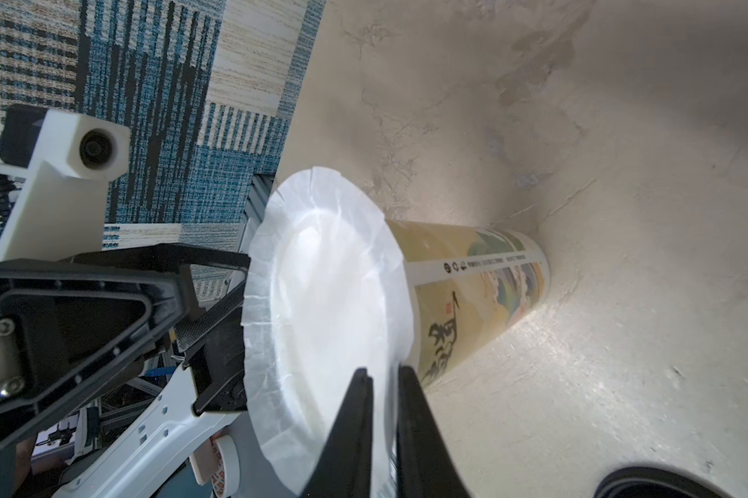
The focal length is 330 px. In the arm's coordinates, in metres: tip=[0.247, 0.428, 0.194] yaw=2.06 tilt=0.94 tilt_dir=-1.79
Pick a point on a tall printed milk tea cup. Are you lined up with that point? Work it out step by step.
Tall printed milk tea cup: at (474, 283)
Going straight down, the gripper lands at: (583, 303)
Gap right in the picture ≈ -0.014 m
Gap up in the picture ≈ 0.021 m
Picture right, in the arm's axes = (cos(yaw), sin(yaw)) = (cos(2.06), sin(2.06)) = (-0.470, 0.883)
Picture up, in the arm's axes = (-sin(yaw), cos(yaw)) = (-0.883, -0.470)
Move = gap right · picture right + gap up · picture up = -0.014 · (-0.470, 0.883) + 0.021 · (-0.883, -0.470) = (-0.012, -0.022) m
New position = tip + move = (0.247, 0.428) + (-0.012, -0.022) = (0.235, 0.406) m
Distance to move = √((-0.012)² + (-0.022)²) = 0.025 m
Lined up (within 0.02 m)? 0.025 ≥ 0.02, so no
